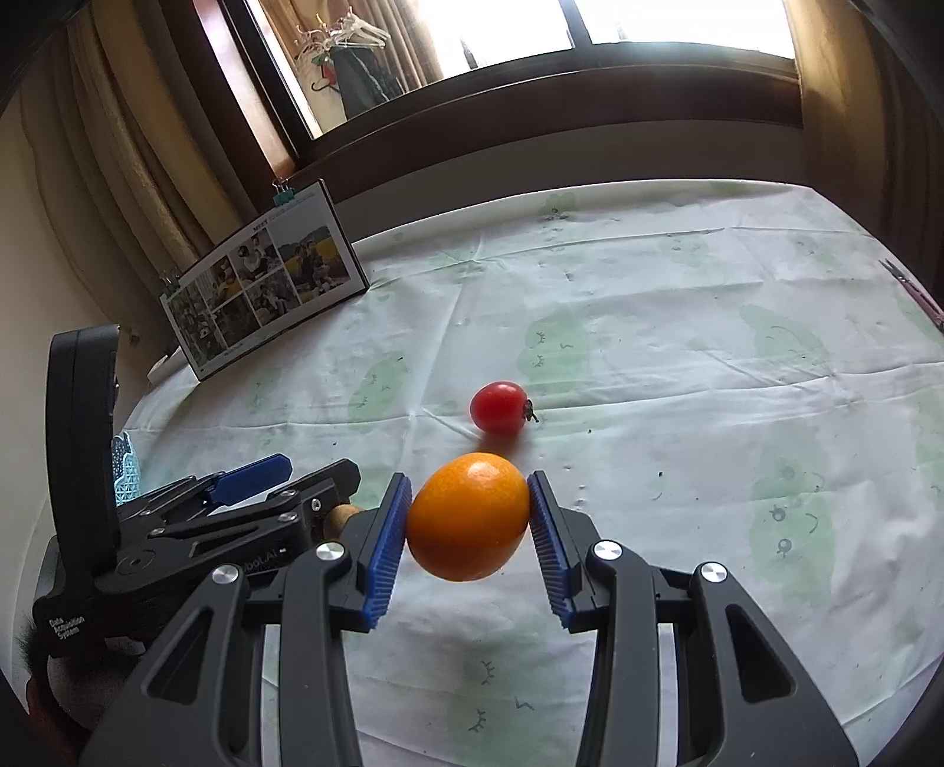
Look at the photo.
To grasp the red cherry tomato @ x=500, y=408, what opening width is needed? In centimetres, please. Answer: 3
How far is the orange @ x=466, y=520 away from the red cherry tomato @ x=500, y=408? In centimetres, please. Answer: 8
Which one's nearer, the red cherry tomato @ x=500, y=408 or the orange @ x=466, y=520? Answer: orange
